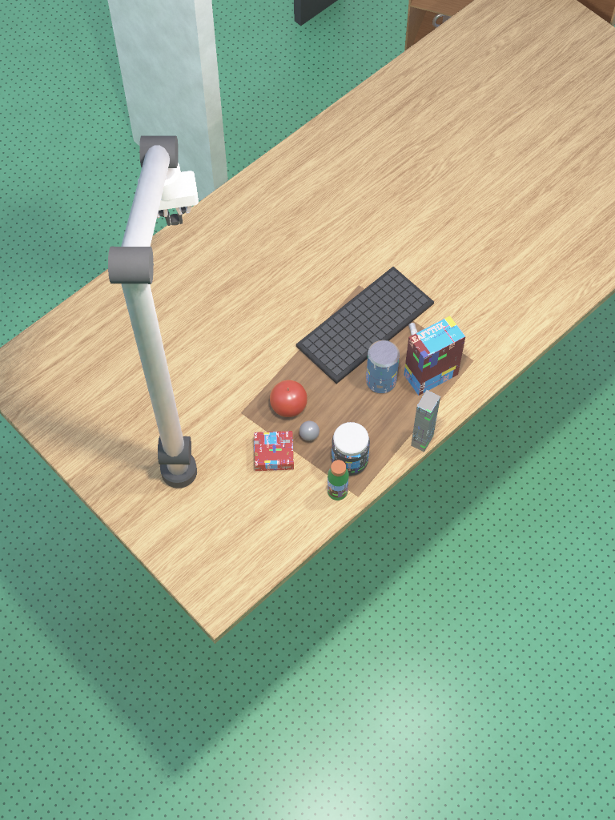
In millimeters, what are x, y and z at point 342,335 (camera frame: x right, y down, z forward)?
(77, -163, 2899)

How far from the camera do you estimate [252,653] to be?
3.44 metres

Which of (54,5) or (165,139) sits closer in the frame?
(165,139)

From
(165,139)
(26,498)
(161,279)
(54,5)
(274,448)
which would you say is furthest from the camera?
(54,5)

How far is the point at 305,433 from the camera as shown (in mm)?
2766

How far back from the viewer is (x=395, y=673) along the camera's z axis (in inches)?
134.28

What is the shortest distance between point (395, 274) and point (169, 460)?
0.70 m

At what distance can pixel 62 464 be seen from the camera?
9.106ft

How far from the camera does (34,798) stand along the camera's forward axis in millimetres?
3266

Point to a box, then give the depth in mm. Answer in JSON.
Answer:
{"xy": [425, 420], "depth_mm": 2666}

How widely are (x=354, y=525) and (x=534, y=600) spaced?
0.52 metres

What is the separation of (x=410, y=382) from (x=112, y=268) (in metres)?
1.01

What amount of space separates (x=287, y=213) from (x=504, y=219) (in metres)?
0.51

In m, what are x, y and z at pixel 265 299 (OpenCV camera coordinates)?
(-0.095, -0.249, 2.966)

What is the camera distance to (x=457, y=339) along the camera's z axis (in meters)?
2.73

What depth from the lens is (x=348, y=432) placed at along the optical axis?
2.69 metres

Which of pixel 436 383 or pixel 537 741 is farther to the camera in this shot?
pixel 537 741

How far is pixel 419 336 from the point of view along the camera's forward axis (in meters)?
2.73
